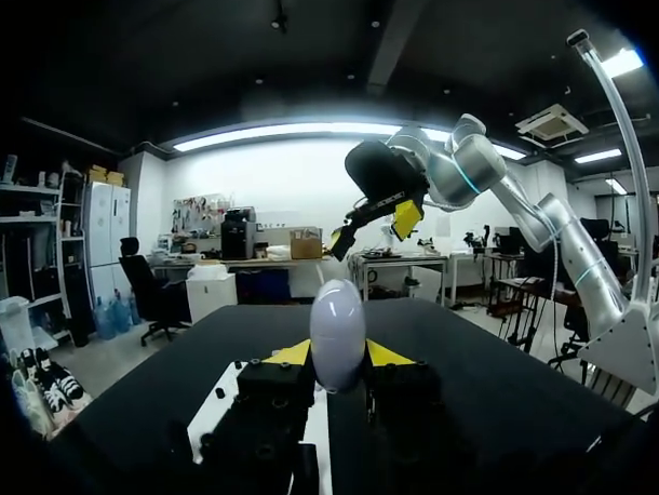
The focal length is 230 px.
The distance from the camera to the spot at (506, 297) is 8.3 ft.
Measured from the camera, the farther of the spot at (427, 329) and the spot at (328, 231) is the spot at (328, 231).
Along the camera's viewing axis, the spot at (382, 283) is 10.4 ft out.
Measured from the camera, the closer of the spot at (261, 119) and the spot at (417, 141) is the spot at (417, 141).
In camera coordinates, the spot at (412, 337) has a depth of 1.4 ft.
From the spot at (382, 283) to the spot at (412, 337) it is 9.2 ft.
